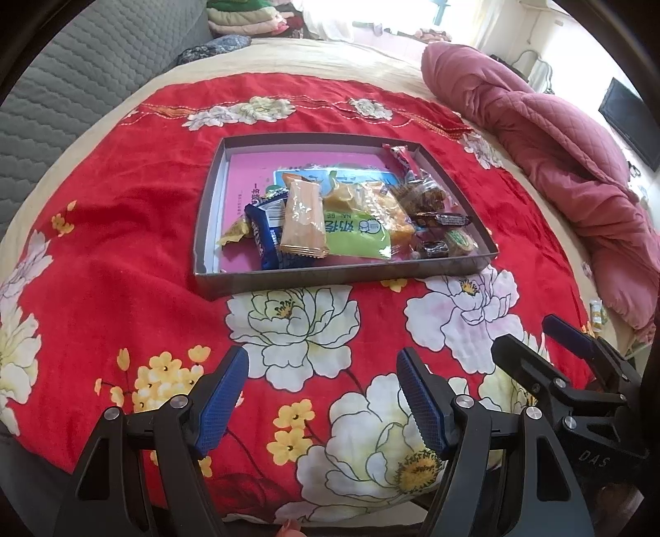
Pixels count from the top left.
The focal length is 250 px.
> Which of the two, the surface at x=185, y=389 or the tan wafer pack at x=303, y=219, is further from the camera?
The tan wafer pack at x=303, y=219
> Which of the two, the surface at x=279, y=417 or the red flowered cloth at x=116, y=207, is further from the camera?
The red flowered cloth at x=116, y=207
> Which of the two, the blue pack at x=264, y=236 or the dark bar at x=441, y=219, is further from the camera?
The dark bar
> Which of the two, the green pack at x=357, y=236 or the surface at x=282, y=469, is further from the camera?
The green pack at x=357, y=236
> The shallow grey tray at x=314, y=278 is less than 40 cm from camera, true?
Yes
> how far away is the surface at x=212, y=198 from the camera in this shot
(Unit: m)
Roughly 0.238 m
